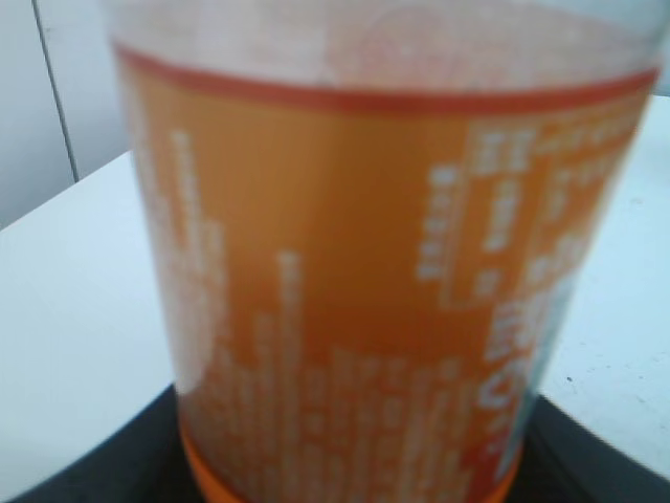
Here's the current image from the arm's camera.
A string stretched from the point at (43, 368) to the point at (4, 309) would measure 3 inches.
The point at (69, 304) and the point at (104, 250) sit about 2 inches from each other.
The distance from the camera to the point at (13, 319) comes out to 14 inches.
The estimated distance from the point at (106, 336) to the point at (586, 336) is 13 inches.
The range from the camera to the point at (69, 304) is 14 inches.
